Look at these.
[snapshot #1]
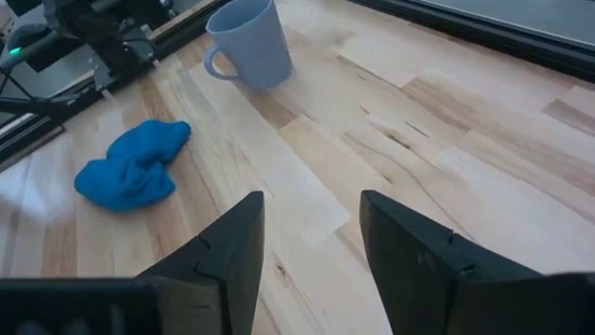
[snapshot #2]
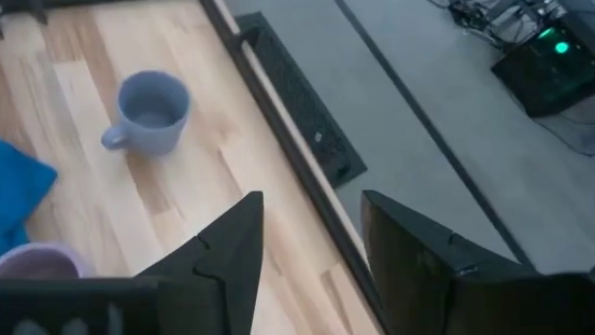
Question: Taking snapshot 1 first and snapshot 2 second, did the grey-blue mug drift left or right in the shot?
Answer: left

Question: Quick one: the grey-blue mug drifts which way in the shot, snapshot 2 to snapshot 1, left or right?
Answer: right

